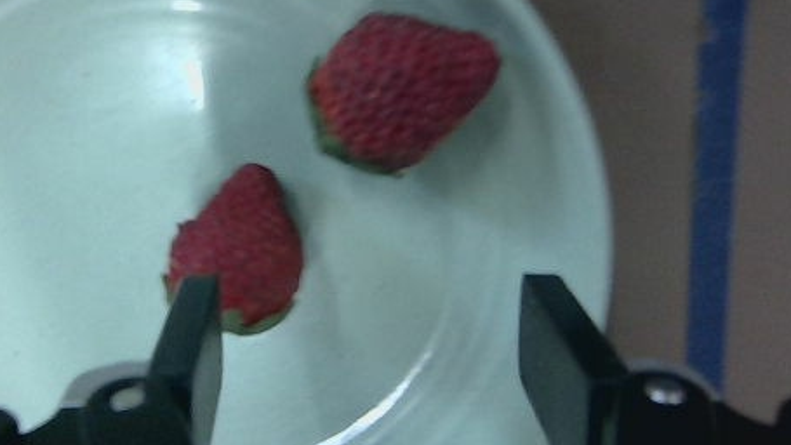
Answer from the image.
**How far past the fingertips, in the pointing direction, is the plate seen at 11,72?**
3.1 centimeters

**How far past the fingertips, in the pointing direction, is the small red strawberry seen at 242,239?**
1.3 centimeters

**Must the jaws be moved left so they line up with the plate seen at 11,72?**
yes

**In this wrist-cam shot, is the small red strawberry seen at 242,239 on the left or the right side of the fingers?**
left

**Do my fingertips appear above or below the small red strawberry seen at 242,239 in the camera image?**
below

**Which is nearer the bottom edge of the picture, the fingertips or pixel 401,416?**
pixel 401,416

